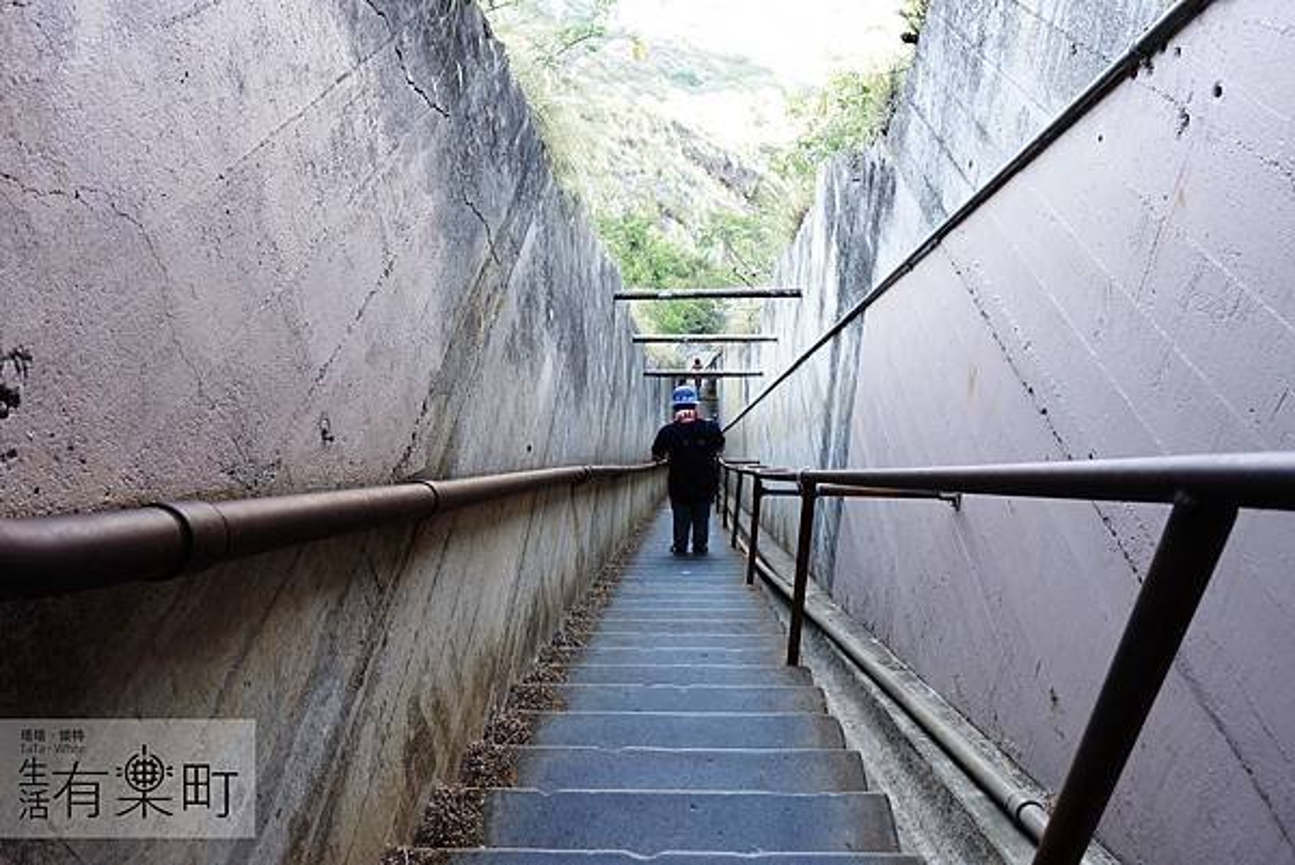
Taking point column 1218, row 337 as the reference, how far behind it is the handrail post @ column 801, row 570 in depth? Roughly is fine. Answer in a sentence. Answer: Taking point column 1218, row 337 as the reference, the handrail post @ column 801, row 570 is farther away by 1.7 m.
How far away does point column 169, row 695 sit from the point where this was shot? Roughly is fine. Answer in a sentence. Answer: The distance between the lens and point column 169, row 695 is 2.6 m.
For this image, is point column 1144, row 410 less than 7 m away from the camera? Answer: Yes.
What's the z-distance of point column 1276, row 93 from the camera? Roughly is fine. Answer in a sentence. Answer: Measured from the camera, point column 1276, row 93 is 2.9 m away.
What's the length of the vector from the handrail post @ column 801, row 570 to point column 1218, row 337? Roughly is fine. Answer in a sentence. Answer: The estimated distance from point column 1218, row 337 to the handrail post @ column 801, row 570 is 2.1 m.
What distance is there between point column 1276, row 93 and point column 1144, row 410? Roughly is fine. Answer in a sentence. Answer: The vector from point column 1276, row 93 to point column 1144, row 410 has a length of 1.0 m.
